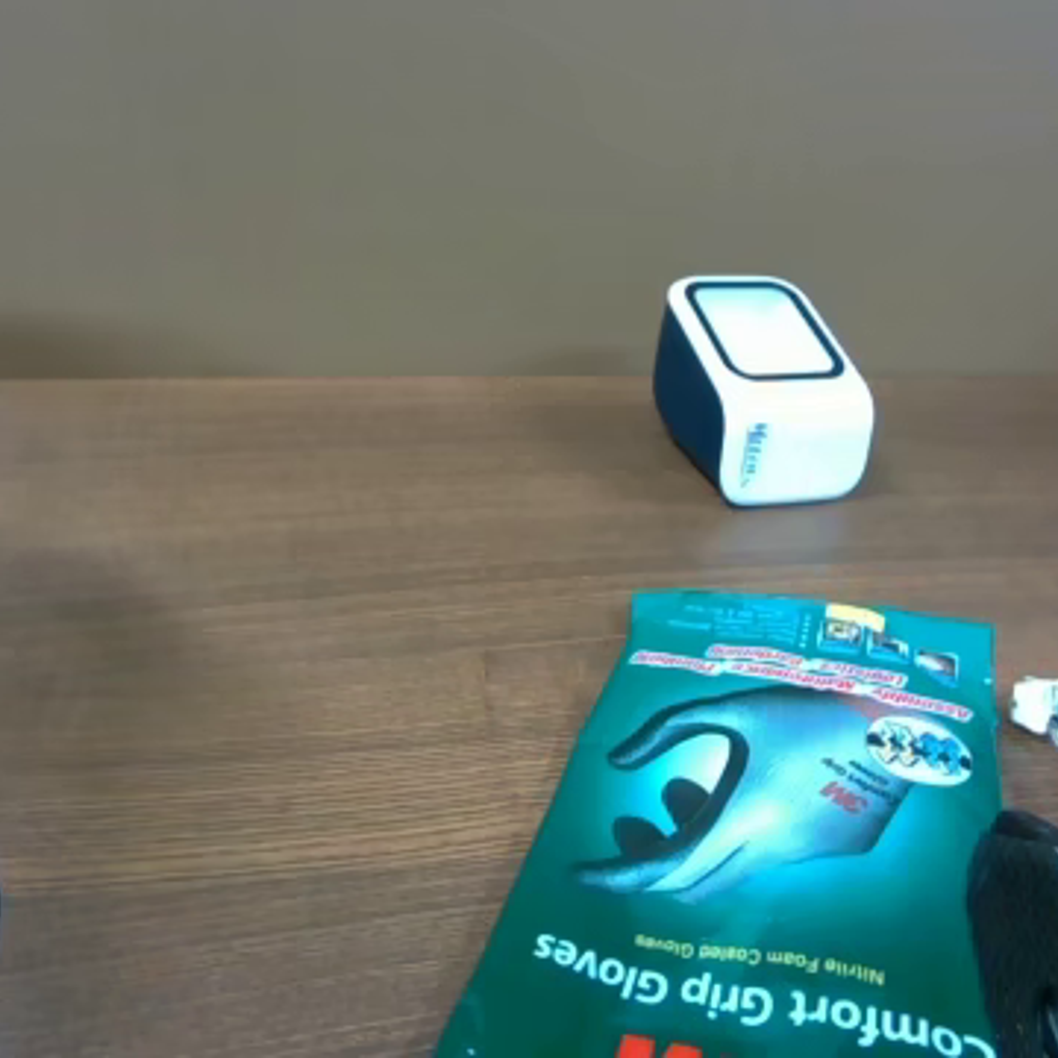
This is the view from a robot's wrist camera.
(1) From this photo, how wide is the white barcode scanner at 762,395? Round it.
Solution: About 0.12 m, judging by the image.
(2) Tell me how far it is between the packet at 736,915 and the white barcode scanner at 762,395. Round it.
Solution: It's about 0.29 m.
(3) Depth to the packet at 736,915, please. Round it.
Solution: It's about 0.26 m away.
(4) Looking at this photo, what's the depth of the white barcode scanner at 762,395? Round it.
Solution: Somewhere near 0.48 m.
